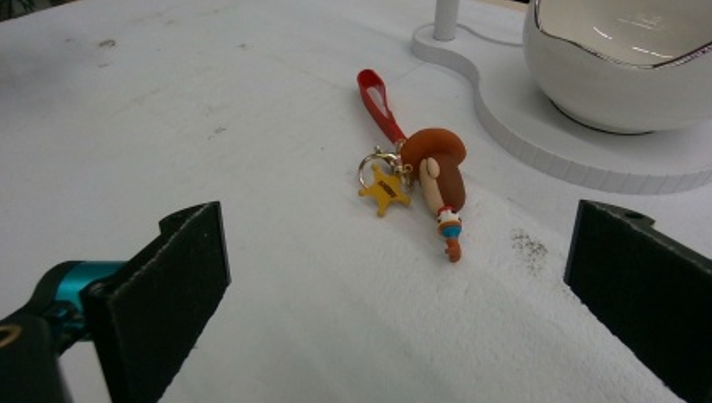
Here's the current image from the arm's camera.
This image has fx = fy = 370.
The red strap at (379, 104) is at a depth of 26.9 cm.
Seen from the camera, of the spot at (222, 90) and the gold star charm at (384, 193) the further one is the spot at (222, 90).
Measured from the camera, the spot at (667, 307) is 6.8 cm away.
